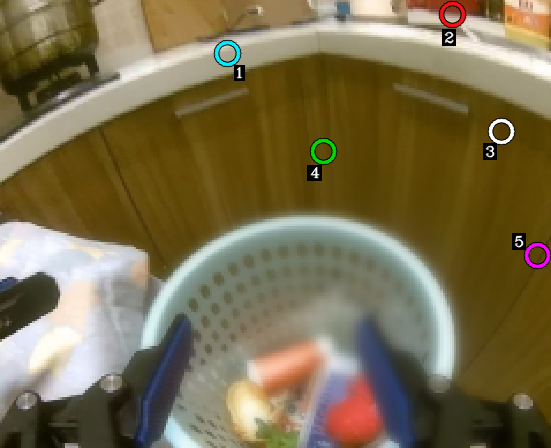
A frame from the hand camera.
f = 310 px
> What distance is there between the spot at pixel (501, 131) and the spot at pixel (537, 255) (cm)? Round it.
19 cm
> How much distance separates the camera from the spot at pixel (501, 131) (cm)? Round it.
33 cm
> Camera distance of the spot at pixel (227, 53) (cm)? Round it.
48 cm
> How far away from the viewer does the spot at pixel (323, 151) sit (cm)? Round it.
72 cm
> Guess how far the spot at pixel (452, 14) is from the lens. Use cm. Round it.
69 cm
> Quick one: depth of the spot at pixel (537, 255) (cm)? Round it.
34 cm
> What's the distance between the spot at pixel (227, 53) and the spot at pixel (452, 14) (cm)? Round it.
75 cm
